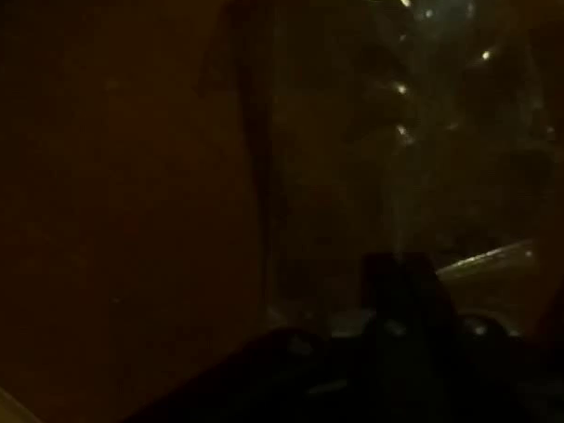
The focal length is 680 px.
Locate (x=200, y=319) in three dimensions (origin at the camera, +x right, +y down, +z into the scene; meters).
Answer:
(-0.023, 0.031, 0.193)

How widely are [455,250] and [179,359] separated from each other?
84 mm

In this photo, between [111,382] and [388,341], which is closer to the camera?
[388,341]

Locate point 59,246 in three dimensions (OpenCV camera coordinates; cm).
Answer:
(-6.2, 1.0, 18.8)

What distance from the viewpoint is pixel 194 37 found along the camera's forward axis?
0.175 meters

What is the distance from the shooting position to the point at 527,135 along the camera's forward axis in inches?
7.12

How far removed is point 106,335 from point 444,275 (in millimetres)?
97

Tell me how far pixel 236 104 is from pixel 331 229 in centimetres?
4.2

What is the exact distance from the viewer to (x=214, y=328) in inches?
7.63

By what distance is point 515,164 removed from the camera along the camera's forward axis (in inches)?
7.18

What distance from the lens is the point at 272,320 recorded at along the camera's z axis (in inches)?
7.64

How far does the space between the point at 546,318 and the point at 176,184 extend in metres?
0.111

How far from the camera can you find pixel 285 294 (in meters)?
0.192

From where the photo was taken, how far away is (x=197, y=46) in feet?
0.577

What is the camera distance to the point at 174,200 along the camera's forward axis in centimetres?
18.5

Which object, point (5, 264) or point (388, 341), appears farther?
point (5, 264)

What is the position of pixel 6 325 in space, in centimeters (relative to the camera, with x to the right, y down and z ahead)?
(-7.9, 3.3, 19.3)

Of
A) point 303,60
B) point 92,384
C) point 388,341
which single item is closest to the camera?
point 388,341

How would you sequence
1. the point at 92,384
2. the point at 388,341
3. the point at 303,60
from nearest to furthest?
1. the point at 388,341
2. the point at 303,60
3. the point at 92,384

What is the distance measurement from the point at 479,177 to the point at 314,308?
5.8 cm

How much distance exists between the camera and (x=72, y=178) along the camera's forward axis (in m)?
0.184
